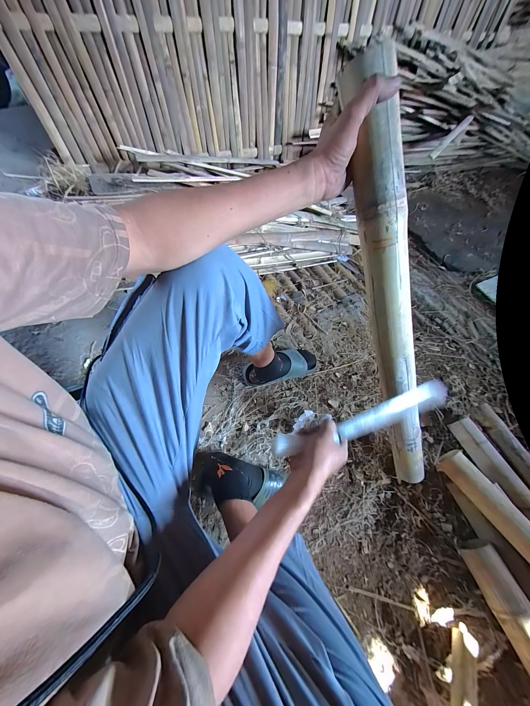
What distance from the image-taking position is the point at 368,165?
322mm

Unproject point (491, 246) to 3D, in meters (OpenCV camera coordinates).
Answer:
(1.383, -0.650, 1.401)

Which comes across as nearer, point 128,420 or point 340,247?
point 128,420

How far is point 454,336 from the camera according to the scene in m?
1.053

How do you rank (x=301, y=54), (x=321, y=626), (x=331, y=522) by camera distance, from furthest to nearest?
1. (x=301, y=54)
2. (x=331, y=522)
3. (x=321, y=626)

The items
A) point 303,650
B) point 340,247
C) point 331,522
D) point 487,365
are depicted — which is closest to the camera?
point 303,650

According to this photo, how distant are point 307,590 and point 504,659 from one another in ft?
2.016

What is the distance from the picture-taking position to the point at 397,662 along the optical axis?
493 millimetres

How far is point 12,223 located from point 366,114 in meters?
0.406

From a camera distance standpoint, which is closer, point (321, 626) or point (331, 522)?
point (321, 626)

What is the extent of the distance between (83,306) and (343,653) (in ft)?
1.882

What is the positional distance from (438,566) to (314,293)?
101.0 cm

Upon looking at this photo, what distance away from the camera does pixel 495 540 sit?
596mm

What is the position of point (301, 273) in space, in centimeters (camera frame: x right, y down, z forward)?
(19.1, -41.4, 118.9)

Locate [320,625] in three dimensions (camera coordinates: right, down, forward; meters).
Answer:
(0.079, 0.386, 0.325)

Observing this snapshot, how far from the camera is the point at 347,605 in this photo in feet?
1.760

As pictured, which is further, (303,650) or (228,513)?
(228,513)

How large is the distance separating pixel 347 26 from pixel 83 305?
2048 mm

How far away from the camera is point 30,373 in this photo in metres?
0.247

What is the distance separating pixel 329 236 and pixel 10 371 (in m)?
1.312

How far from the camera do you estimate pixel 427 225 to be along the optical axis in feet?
4.749

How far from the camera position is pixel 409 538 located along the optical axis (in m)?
0.617

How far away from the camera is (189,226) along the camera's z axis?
1.021 feet
